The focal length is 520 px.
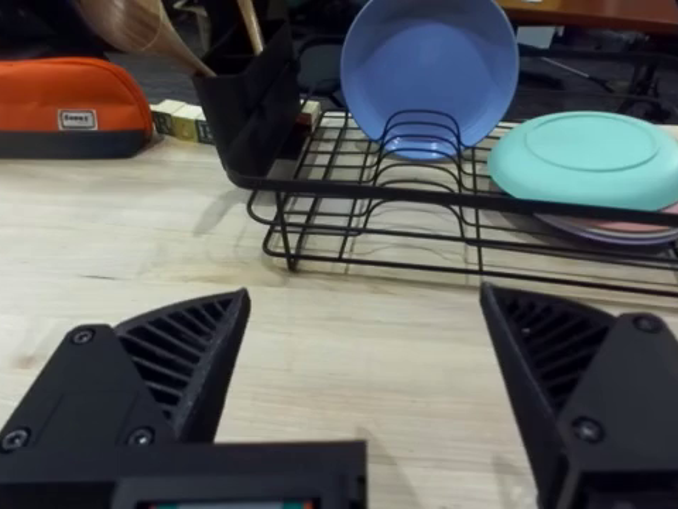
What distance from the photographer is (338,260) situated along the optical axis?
0.429 metres

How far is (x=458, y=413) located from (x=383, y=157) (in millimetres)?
304

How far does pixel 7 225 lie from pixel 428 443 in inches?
16.54

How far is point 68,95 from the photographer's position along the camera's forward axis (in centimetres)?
53.7

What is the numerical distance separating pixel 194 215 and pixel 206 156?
0.358 ft

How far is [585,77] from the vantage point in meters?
2.845

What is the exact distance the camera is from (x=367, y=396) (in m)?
0.335

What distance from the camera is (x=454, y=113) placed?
53.7 cm

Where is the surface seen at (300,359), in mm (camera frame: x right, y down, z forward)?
(-27, 73, 359)

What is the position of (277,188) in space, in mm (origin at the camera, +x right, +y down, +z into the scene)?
(-42, -45, 356)

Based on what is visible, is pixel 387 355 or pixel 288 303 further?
pixel 288 303

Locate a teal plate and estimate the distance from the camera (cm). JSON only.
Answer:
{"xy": [593, 160], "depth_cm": 42.5}

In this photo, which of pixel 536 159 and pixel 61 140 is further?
pixel 61 140

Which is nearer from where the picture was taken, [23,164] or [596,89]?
[23,164]

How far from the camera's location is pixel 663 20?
1262 millimetres

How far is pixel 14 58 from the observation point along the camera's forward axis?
1251mm

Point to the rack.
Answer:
[493,212]

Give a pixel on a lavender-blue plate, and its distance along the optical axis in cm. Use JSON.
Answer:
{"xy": [430, 71], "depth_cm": 52.6}

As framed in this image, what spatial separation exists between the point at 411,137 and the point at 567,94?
2.559 m

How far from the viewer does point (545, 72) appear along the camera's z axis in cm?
293.7
